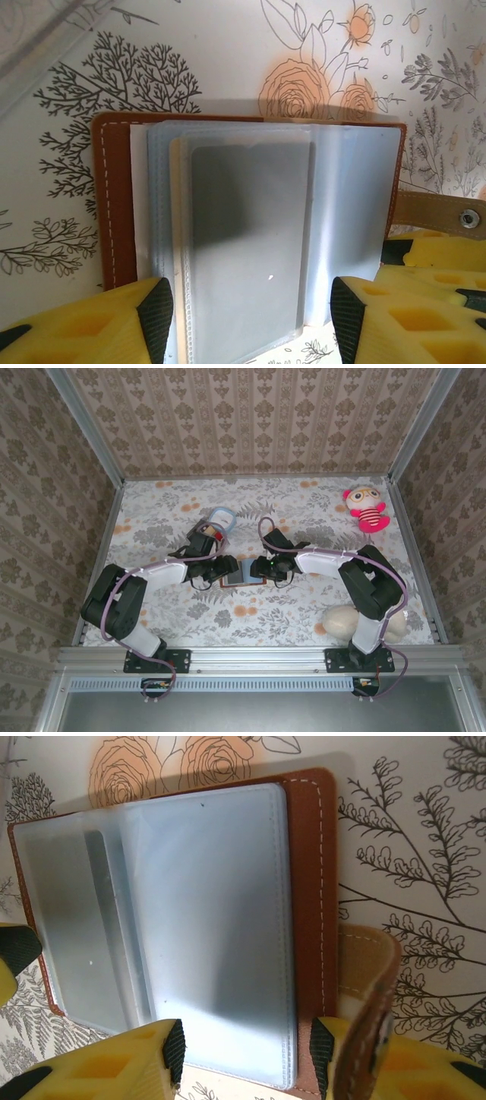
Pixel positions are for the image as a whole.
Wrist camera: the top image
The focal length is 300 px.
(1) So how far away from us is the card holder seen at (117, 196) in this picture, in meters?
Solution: 0.087 m
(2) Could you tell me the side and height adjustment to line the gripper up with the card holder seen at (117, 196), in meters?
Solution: 0.040 m to the left, then 0.030 m up
